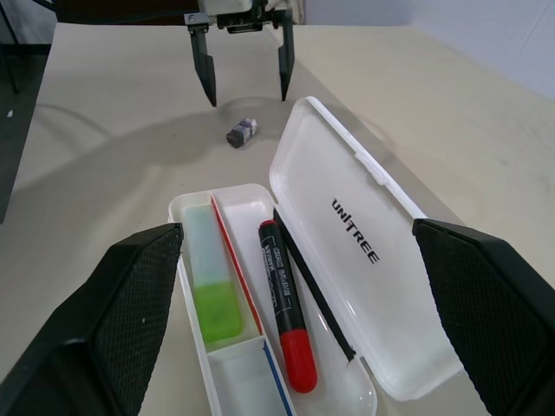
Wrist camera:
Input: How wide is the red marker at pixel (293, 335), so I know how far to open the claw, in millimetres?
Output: Approx. 17 mm.
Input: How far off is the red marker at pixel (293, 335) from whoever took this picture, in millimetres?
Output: Approx. 215 mm.
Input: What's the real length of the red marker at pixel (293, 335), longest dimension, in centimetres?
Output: Approx. 12.7 cm.
